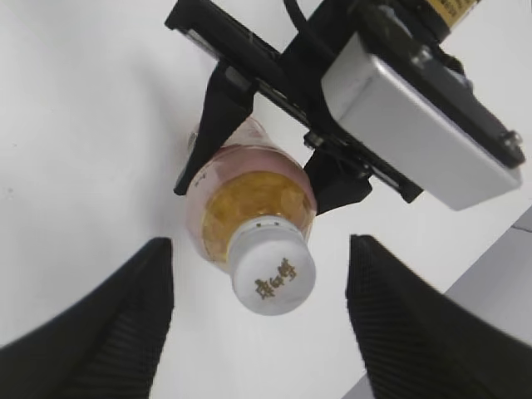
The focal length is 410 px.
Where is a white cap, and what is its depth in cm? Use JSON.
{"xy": [272, 268], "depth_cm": 15.5}
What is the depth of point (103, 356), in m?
0.07
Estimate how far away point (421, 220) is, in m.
0.56
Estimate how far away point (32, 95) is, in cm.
27.8
